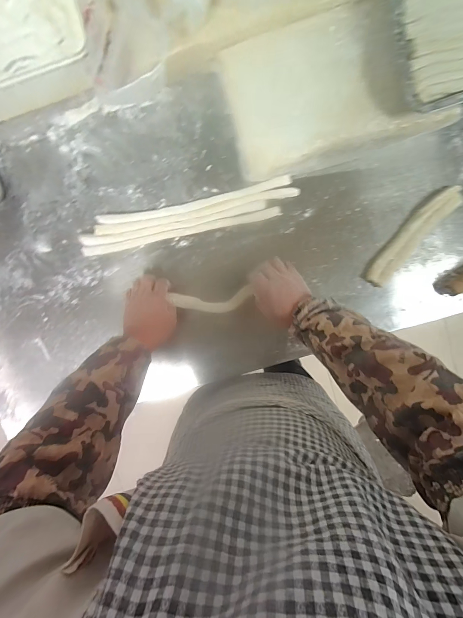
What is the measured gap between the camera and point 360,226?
0.557 meters

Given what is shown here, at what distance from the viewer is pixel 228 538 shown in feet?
0.639

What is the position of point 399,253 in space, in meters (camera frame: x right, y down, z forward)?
(0.321, -0.106, 0.545)

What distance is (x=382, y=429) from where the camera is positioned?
0.347 meters

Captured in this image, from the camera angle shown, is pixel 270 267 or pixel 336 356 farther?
pixel 270 267

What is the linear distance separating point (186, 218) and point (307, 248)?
0.807 ft

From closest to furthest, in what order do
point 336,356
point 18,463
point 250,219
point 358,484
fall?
point 358,484 < point 18,463 < point 336,356 < point 250,219

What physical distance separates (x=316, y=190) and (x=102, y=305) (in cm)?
48.2

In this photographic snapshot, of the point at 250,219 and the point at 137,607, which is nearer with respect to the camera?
the point at 137,607

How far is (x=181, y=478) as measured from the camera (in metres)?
0.244

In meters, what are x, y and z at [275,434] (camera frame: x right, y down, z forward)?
(0.050, 0.143, 0.324)

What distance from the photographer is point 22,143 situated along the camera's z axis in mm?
539

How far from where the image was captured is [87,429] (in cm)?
35.7

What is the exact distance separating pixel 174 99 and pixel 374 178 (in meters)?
0.405

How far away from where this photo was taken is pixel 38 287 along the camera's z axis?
57.3 centimetres

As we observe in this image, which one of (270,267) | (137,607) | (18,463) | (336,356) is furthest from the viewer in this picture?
(270,267)

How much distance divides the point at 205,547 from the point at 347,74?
64.1 cm

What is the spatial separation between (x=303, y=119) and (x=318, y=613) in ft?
1.894

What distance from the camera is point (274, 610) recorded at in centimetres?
14.3

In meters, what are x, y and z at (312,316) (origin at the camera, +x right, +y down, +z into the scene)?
(0.128, 0.013, 0.451)

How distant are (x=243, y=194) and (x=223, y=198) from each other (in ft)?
0.127

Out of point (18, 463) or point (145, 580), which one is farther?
point (18, 463)

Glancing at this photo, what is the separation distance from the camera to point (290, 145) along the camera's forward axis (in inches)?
18.96
